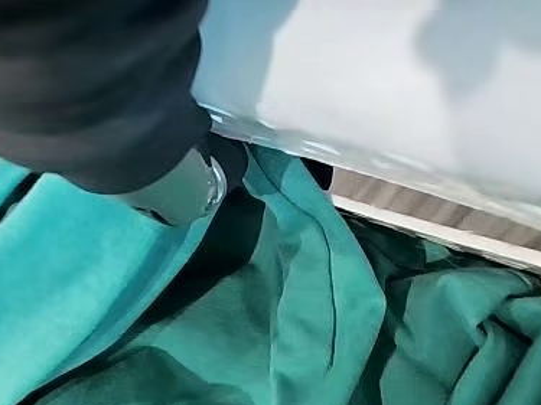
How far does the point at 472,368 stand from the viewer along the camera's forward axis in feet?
0.403

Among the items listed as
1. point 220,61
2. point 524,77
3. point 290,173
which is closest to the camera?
point 524,77

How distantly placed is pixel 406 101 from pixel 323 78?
0.045 feet

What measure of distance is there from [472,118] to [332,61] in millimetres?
22

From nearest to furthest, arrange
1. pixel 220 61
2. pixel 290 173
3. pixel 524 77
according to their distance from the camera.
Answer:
pixel 524 77 < pixel 220 61 < pixel 290 173

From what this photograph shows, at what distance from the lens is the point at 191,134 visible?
0.087 m

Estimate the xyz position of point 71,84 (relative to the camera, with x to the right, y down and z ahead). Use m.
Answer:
(-0.028, -0.017, 0.064)

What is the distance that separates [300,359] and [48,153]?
0.084 meters

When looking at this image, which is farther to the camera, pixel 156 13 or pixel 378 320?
pixel 378 320

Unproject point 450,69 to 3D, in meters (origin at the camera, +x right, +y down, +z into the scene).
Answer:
(0.024, -0.018, 0.061)

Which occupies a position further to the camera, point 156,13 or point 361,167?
point 361,167

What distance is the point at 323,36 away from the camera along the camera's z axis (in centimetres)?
6.9

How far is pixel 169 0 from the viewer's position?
60 mm

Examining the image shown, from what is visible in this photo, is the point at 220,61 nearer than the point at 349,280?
Yes

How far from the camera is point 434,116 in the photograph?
6.3 cm

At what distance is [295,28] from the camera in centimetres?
7.1

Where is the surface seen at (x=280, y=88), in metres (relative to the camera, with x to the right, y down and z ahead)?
(0.002, -0.019, 0.075)

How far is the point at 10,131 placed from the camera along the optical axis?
7.3cm

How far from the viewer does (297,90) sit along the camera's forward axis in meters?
0.074

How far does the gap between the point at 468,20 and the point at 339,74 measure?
19 millimetres

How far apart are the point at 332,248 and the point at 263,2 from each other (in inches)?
2.52

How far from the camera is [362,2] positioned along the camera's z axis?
0.064m

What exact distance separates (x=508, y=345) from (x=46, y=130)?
0.118 m
